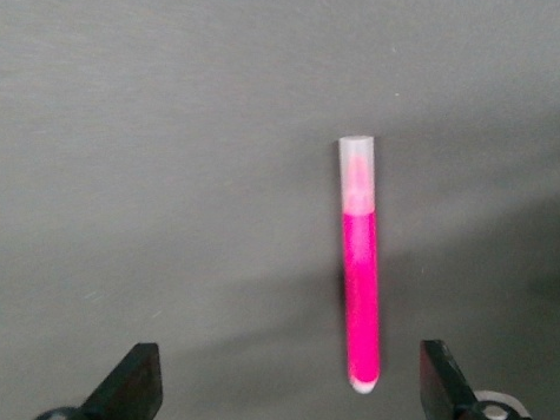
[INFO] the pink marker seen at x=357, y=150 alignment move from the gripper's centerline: Right 2.8 centimetres, up 8.1 centimetres
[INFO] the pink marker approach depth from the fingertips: 5.7 centimetres
